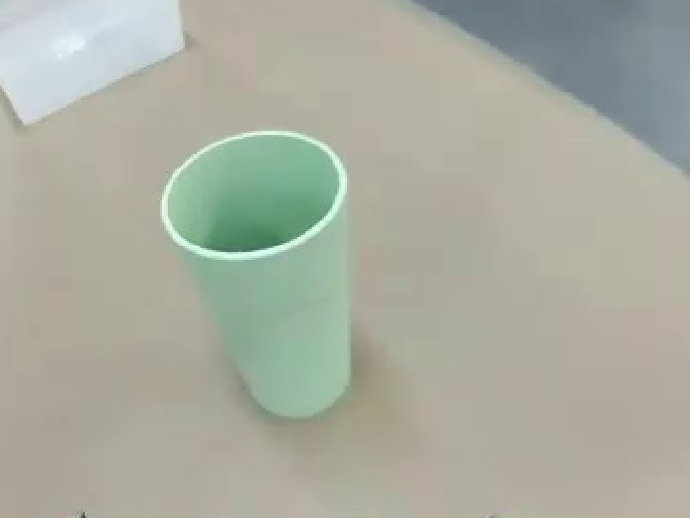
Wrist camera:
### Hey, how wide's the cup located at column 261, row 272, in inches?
3.0 inches

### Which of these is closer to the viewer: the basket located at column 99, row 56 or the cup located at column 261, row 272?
the cup

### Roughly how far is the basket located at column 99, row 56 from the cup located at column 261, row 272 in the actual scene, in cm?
45.9 centimetres

